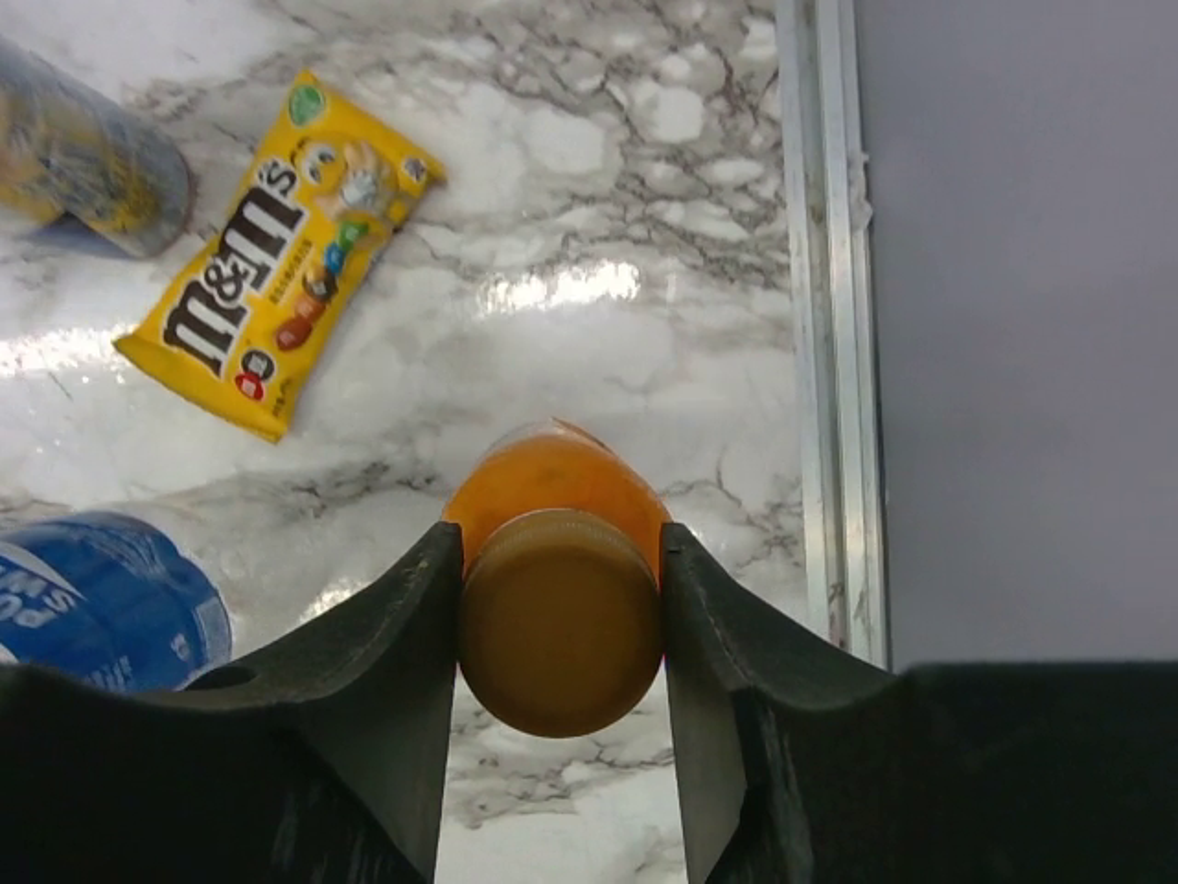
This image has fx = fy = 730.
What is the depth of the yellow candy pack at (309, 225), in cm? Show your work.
Physical span: about 12.4 cm
Endpoints: (190, 401), (380, 122)
Apparent span = sqrt((380 - 190)^2 + (401 - 122)^2) = 338 px
Distance from the camera = focal length * physical span / apparent span = 730 * 12.4 / 338 = 26.8 cm
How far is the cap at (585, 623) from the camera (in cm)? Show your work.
Physical span: about 3.4 cm
Endpoints: (461, 623), (659, 623)
Apparent span = 659 - 461 = 198 px
Distance from the camera = focal length * physical span / apparent span = 730 * 3.4 / 198 = 12.5 cm
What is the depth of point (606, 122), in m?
0.280
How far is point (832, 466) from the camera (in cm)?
31.3
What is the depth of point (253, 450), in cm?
28.4
